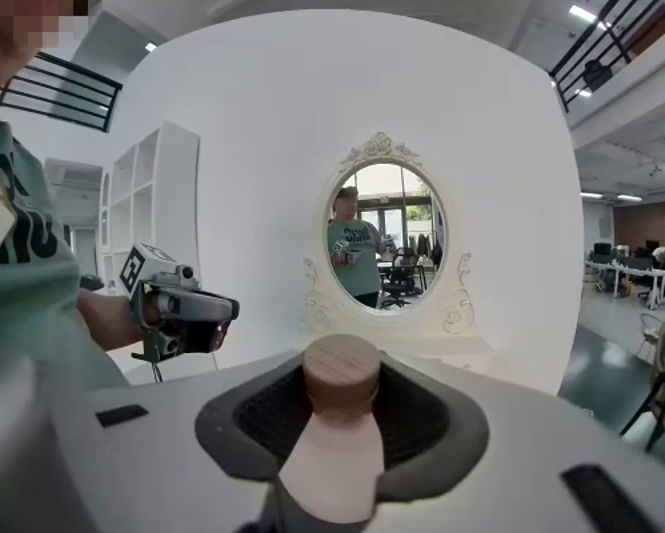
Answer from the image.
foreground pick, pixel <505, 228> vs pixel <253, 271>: pixel <505, 228>
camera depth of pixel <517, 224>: 566 millimetres
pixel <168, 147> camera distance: 794 millimetres
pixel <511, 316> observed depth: 605 millimetres
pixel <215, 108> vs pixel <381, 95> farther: pixel <215, 108>
